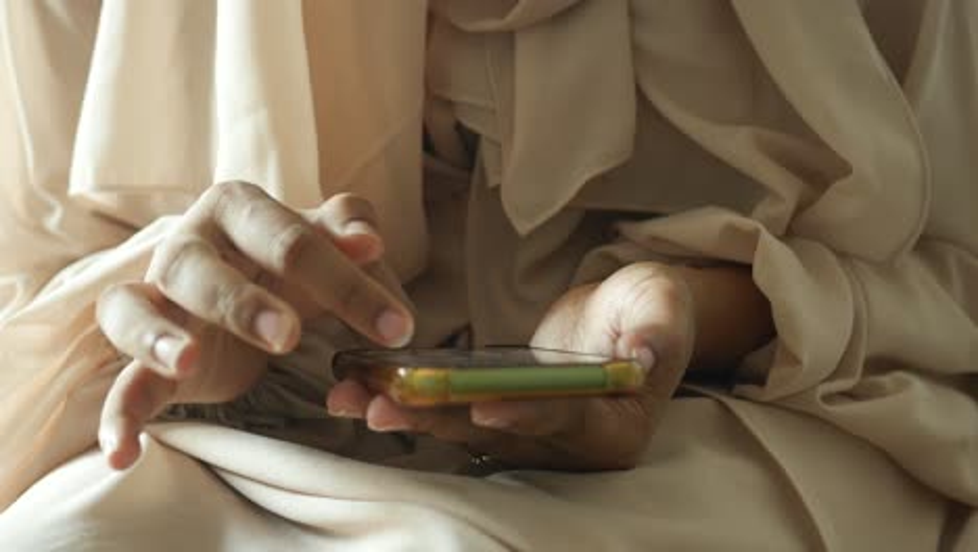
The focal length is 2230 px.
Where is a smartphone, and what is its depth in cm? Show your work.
Position in the image: (487, 373)
Edges: (337, 373), (642, 377)
Size in the image = sqrt((642 - 337)^2 + (377 - 373)^2) = 305 px
Actual size ≈ 14.5 cm
Depth = focal length * actual size / size in the image = 2230 * 14.5 / 305 = 106.0 cm
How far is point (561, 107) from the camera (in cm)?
134.9
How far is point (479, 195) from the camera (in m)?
1.40
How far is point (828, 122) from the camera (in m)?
1.30
